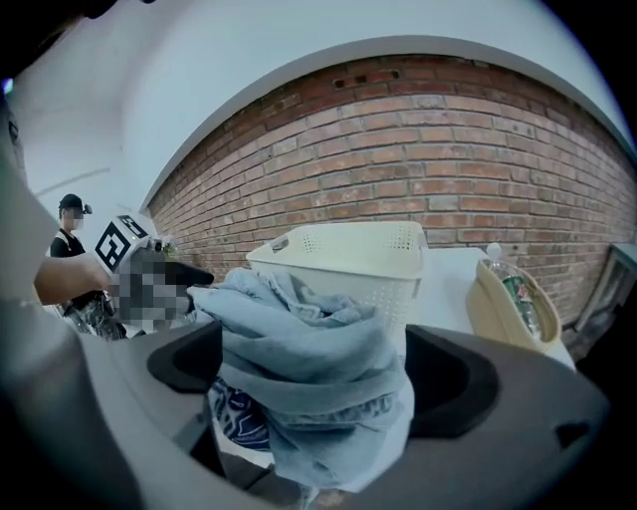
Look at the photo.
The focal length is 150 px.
From the camera, how far is the basket located at (348, 260)? Tell me briefly. Answer: Somewhere near 0.452 metres.
What distance is the spot at pixel (395, 153) from the camera at? Answer in a sentence. Answer: I'd estimate 0.389 metres.
I'd like the distance from the camera to the spot at pixel (232, 199). Tell me briefly. Answer: Somewhere near 0.695 metres.
Is the spot at pixel (301, 229) farther from the camera than the spot at pixel (214, 173)? Answer: no
What is the depth value of the spot at pixel (358, 120)? Answer in a sentence. Answer: That's 0.379 metres.
Using depth, how far is the spot at pixel (301, 229) from the spot at pixel (383, 176)? Answer in a sentence. Answer: My estimate is 0.325 metres.
From this vantage point, how far off is the spot at pixel (337, 254)? Answer in a sentence. Answer: Its depth is about 0.464 metres.
